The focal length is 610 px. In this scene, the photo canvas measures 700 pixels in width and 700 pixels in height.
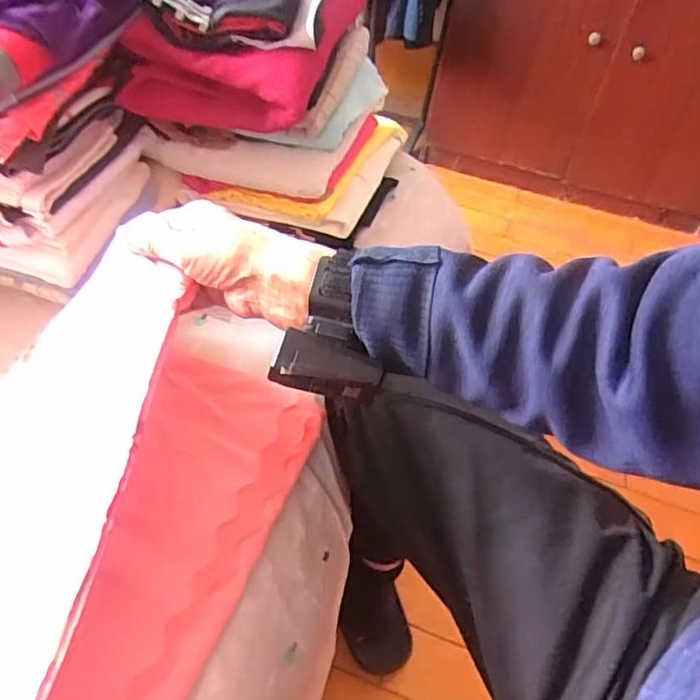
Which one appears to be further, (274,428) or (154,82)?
(154,82)

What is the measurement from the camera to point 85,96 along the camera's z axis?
1.991 ft

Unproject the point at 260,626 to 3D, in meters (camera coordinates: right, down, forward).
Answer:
(-0.070, 0.217, 0.477)

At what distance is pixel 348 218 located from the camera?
756mm

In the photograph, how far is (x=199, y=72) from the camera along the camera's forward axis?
606 mm

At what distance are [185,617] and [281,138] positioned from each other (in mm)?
506

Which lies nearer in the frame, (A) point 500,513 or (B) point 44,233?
(A) point 500,513

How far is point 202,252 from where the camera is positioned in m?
0.414

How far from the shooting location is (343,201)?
2.505 ft

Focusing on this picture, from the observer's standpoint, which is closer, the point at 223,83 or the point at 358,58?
the point at 223,83

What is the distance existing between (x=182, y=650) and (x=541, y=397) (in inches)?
11.97

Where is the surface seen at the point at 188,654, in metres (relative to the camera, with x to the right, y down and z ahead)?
(-0.116, 0.217, 0.429)

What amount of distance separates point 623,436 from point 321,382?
17.1cm

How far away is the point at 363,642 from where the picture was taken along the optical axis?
2.560 ft

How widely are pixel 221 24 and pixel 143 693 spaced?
0.596 m

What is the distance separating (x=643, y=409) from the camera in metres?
0.323

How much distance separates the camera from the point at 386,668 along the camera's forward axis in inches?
31.54

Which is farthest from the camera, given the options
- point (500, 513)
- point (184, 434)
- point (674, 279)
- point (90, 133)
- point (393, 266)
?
point (90, 133)

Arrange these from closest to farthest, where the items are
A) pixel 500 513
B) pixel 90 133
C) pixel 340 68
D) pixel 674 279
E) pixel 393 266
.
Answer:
pixel 674 279, pixel 393 266, pixel 500 513, pixel 90 133, pixel 340 68

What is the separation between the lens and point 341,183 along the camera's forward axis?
77.1cm

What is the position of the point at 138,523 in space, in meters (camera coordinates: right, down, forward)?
(-0.168, 0.138, 0.474)

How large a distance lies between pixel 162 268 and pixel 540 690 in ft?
1.336

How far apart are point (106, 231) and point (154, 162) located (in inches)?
5.77
